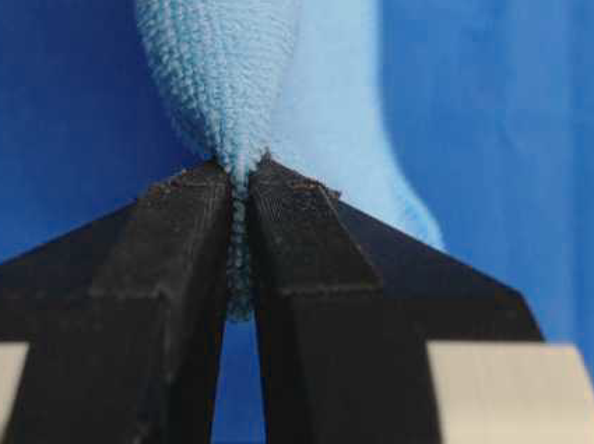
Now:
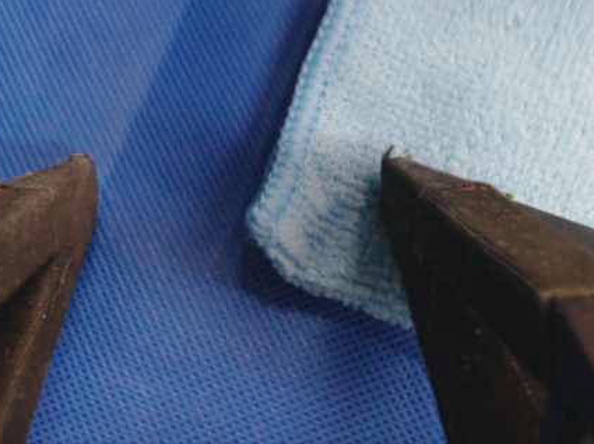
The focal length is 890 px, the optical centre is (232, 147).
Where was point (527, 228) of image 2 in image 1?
on the gripper
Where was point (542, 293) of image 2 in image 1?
on the gripper
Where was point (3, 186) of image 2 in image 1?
on the gripper
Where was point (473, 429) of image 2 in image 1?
on the gripper
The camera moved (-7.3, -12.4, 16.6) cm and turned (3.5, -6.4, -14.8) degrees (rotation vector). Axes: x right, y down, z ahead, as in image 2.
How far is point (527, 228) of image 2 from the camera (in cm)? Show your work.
Same point in image 1: it moves with the camera, so can't triangulate
Depth by eye ~ 11.7 cm
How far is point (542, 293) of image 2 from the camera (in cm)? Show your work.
Same point in image 1: it moves with the camera, so can't triangulate
Depth by eye ~ 9.6 cm
